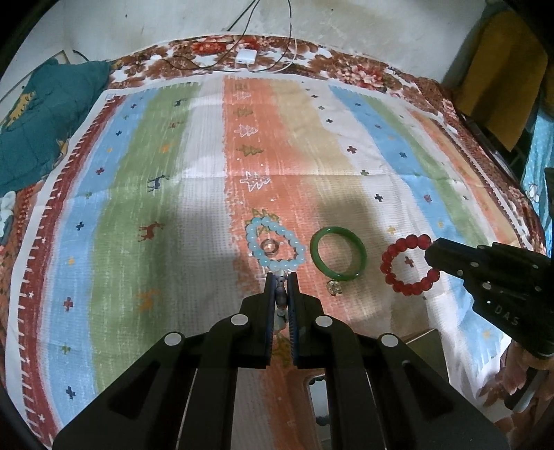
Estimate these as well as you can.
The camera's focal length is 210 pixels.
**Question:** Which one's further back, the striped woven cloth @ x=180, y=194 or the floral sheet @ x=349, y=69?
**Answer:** The floral sheet lies farther out.

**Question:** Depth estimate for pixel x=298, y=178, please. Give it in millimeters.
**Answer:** Looks like 307mm.

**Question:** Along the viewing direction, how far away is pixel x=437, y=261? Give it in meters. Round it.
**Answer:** Its depth is about 0.14m.

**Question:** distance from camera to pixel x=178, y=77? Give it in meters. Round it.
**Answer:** 0.46m from the camera.

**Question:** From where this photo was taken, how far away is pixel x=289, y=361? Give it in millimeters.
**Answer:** Its depth is about 178mm.

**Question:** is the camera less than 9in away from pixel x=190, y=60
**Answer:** no

